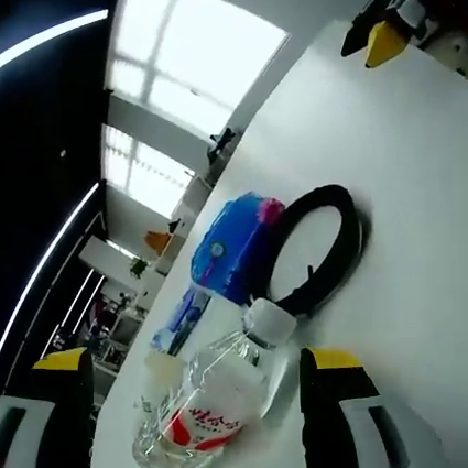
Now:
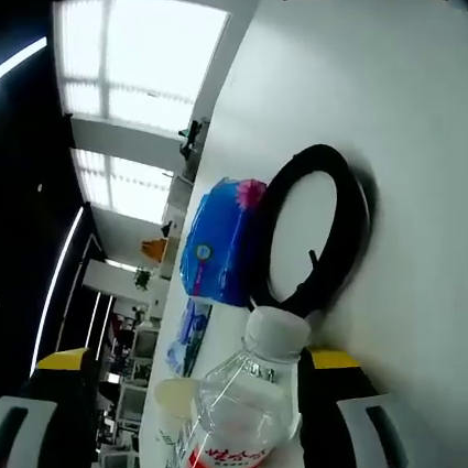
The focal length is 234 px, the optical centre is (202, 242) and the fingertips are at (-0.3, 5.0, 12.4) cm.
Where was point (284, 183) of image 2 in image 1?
[301, 209]
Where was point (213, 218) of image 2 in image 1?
[233, 223]
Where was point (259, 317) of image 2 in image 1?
[260, 306]
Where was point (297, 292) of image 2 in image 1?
[292, 294]
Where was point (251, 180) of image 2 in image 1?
[273, 199]
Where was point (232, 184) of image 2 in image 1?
[257, 199]
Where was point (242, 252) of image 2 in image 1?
[251, 258]
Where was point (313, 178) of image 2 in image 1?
[325, 211]
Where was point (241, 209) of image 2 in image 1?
[259, 222]
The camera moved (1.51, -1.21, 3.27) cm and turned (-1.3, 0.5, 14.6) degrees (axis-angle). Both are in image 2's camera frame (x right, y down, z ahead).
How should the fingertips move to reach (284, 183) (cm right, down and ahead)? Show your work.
In image 1: (301, 209)
Lens distortion: small
Corrected for the turn = (301, 209) rotated by (1.3, -0.5, -14.6) degrees = (287, 180)
Shift in x = 287 - 284 = 3 px, too small to triangulate
Depth: about 20.1 cm
Right of the camera: about 7.5 cm
Down from the camera: about -5.5 cm
From the fingertips = (right, down, depth) - fingertips = (7.5, -5.5, 20.1) - (-0.3, 5.0, 12.4) = (7.8, -10.5, 7.7) cm
If I closed now, would that point be between the fingertips? no
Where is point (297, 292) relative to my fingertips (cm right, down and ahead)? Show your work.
In image 1: (292, 294)
Lens distortion: small
Corrected for the turn = (292, 294) rotated by (1.3, -0.5, -14.6) degrees = (299, 264)
Shift in y = 264 - 292 = -28 px
Pixels from centre = 264 - 242 = 22 px
Depth = (focal length * move down - pixels from centre * move ahead) / shift = (234 * (-1.21) - 22 * 3.27) / (-28) = (-283.14 - 71.94) / (-28) = -355.08 / (-28) = 12.7 cm
Right of the camera: about 5.6 cm
Down from the camera: about 2.9 cm
From the fingertips = (right, down, depth) - fingertips = (5.6, 2.9, 12.7) - (-0.3, 5.0, 12.4) = (5.9, -2.1, 0.3) cm
If I closed now, would that point be between the fingertips? no
